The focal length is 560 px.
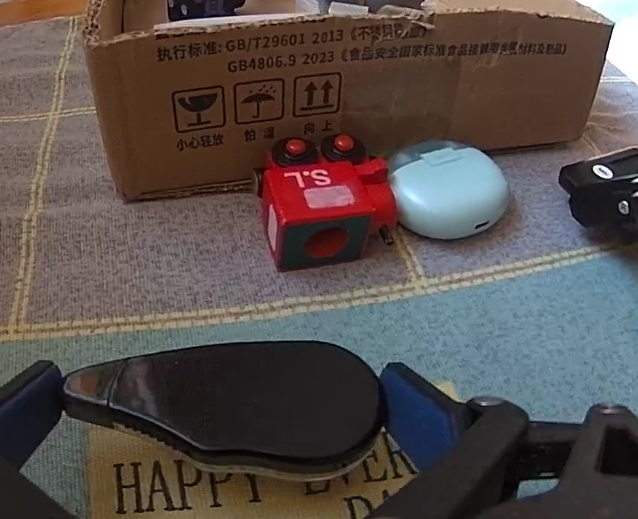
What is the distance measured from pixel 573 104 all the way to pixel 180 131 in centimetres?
20.1

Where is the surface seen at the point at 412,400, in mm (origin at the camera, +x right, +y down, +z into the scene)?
(22, 32, 127)

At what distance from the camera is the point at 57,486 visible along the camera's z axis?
0.481ft

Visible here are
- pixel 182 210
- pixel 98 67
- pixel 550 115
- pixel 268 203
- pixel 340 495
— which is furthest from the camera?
pixel 550 115

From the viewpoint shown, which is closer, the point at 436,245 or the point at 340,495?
the point at 340,495

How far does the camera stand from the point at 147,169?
0.223m

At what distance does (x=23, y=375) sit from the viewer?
11.8 centimetres

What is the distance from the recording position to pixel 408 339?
0.654 feet

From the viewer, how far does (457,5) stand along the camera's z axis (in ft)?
1.262

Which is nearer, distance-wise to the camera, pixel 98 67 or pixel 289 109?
pixel 98 67

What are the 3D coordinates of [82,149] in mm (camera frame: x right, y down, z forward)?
(-117, -55, 260)

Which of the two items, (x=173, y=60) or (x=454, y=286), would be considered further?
(x=454, y=286)

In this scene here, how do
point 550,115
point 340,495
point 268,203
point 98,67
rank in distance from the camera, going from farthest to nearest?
1. point 550,115
2. point 268,203
3. point 98,67
4. point 340,495

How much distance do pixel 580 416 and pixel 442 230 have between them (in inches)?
3.65

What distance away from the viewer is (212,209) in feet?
0.775

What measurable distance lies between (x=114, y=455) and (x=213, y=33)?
0.148 metres

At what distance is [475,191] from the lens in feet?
0.750

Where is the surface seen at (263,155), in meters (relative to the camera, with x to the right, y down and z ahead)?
(-0.023, -0.044, 0.236)

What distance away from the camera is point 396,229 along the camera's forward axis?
0.239 metres

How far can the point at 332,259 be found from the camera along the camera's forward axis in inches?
8.59

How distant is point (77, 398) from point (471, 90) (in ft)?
0.680

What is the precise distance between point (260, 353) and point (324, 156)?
107 mm

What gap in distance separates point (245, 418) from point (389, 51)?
6.18 inches
